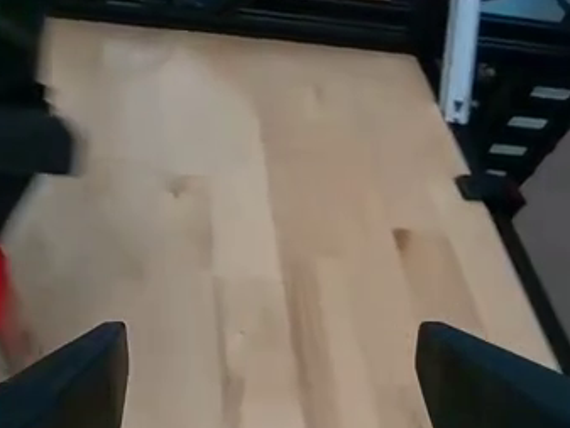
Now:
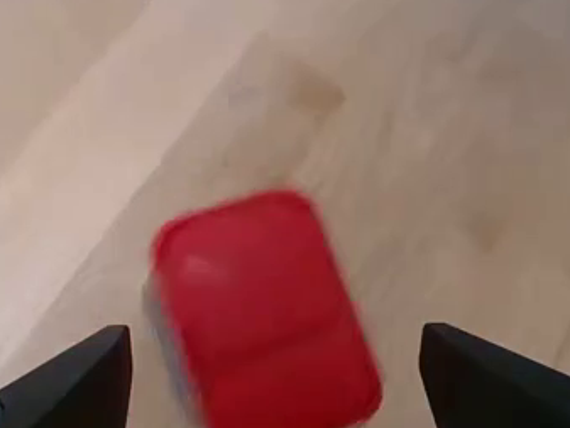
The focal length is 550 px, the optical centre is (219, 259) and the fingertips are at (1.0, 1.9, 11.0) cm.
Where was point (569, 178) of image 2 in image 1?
[168, 217]
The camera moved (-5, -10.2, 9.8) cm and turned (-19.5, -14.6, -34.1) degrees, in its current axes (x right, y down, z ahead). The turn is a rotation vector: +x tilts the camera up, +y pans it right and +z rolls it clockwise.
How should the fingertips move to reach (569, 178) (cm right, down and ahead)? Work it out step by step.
Same point in image 1: (168, 217)
Lens distortion: small
Without the rotation = (168, 217) rotated by (19.5, 14.6, 34.1) degrees = (399, 43)
Shift in x = 399 - 569 = -170 px
Pixels from centre = 399 - 219 = 180 px
Depth = (focal length * move right - pixels from centre * move ahead) / shift = (550 * (-5) - 180 * 9.8) / (-170) = (-2750 - 1764) / (-170) = -4514 / (-170) = 26.6 cm
Right of the camera ~ 17.2 cm
Down from the camera ~ -3.9 cm
Offset = (right, down, depth) - fingertips = (17.2, -3.9, 26.6) - (1.0, 1.9, 11.0) = (16.2, -5.8, 15.6) cm
Between the fingers? no
